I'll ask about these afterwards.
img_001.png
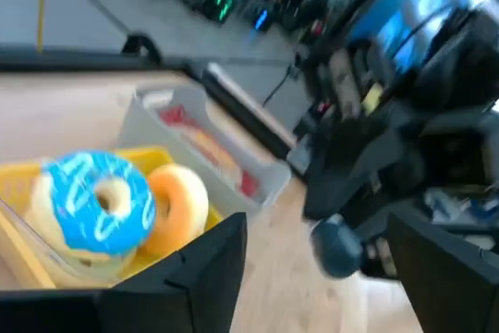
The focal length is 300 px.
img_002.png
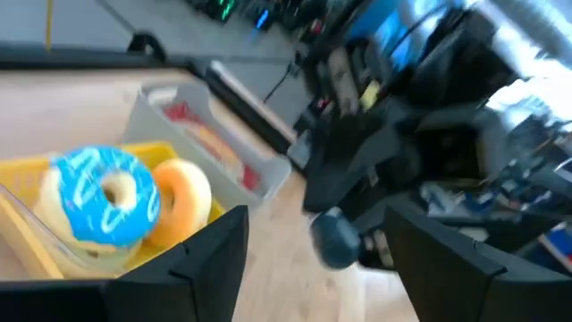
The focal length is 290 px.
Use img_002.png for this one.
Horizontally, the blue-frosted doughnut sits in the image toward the left.
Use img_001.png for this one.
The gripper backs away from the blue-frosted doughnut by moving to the right.
